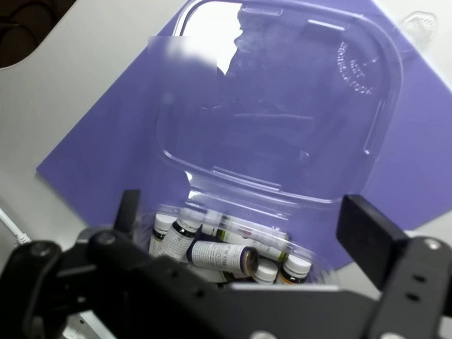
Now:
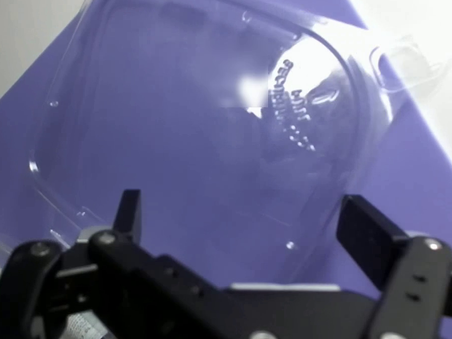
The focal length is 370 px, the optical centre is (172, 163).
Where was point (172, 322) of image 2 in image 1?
on the gripper
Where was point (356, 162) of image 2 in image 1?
[395, 97]
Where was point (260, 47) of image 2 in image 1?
[321, 35]
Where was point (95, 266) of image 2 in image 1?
on the gripper
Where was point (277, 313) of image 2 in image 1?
on the gripper
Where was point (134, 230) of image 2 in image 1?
on the gripper
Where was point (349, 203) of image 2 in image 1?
on the gripper
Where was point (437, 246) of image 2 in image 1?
on the gripper
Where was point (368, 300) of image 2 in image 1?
on the gripper
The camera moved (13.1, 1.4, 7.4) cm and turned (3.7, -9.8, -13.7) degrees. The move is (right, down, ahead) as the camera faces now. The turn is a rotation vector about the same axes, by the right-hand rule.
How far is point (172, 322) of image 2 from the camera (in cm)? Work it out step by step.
In image 1: it moves with the camera, so can't triangulate
Depth by eye ≈ 8.2 cm
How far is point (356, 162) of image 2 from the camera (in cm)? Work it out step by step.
In image 1: (395, 97)
Lens distortion: small
Without the rotation = (395, 97) rotated by (-3.7, 9.8, 13.7) degrees = (498, 184)
Disparity in x = 498 − 356 = 142 px
Pixels from centre = 498 − 172 = 326 px
Depth = (focal length × move right − pixels from centre × move ahead) ÷ disparity = (370 × 13.1 − 326 × 7.4) ÷ 142 = (4847 − 2412.4) ÷ 142 = 2434.6 ÷ 142 = 17.1 cm
